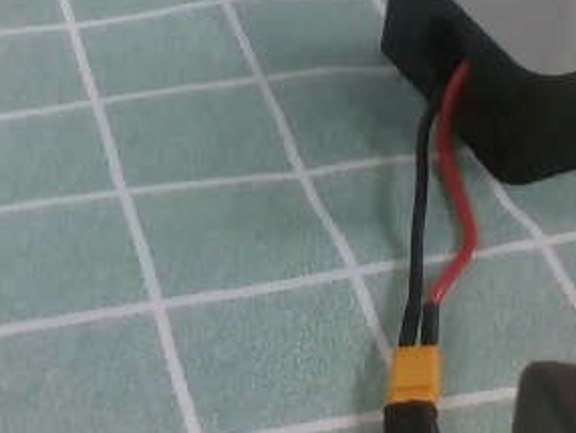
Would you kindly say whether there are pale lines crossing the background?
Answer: Yes, there are.
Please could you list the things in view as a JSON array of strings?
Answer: ["green surface with white grid lines", "black object with a grey top", "red wire", "black wire", "yellow connector", "black part below the connector", "dark grey object at the bottom right edge"]
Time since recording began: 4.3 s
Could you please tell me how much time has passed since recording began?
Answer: 4.3 s have passed since recording began.
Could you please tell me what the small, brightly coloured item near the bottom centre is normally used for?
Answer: It is normally used to make an electrical connection that can be plugged in and unplugged.
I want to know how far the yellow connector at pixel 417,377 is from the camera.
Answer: approximately 27 cm
